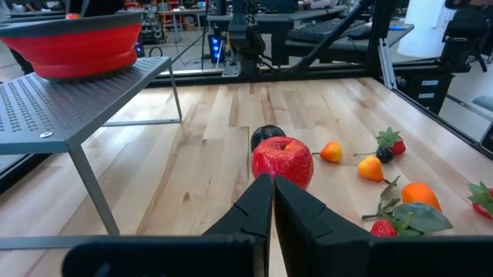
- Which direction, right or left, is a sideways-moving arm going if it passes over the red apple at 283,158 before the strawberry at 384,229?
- right
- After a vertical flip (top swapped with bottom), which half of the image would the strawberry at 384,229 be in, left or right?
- right
